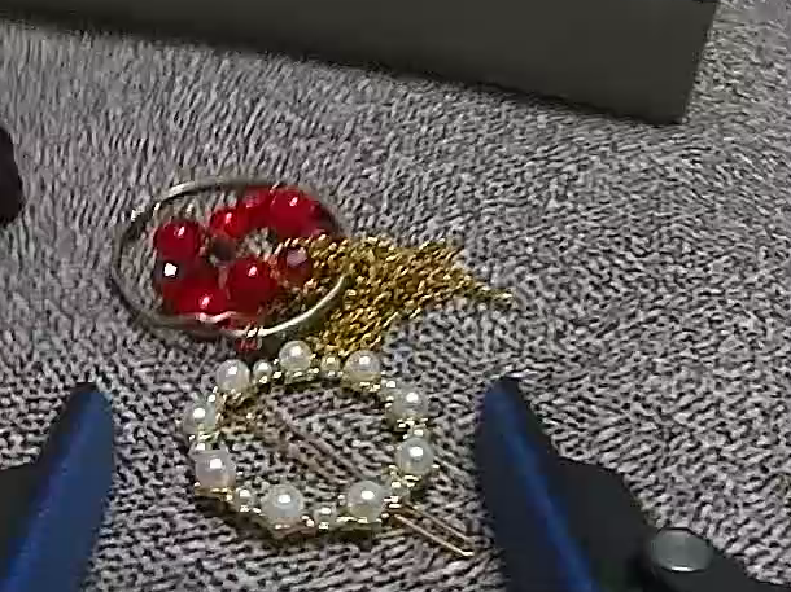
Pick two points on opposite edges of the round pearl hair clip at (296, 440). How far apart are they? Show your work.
Actual span ≈ 4.1 cm
Edge pixels: (178, 429), (437, 454)
Span in the image = √((437 − 178)² + (454 − 429)²) = 260 px
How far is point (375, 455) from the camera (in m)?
0.121
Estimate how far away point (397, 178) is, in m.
0.172
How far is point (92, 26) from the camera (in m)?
0.224
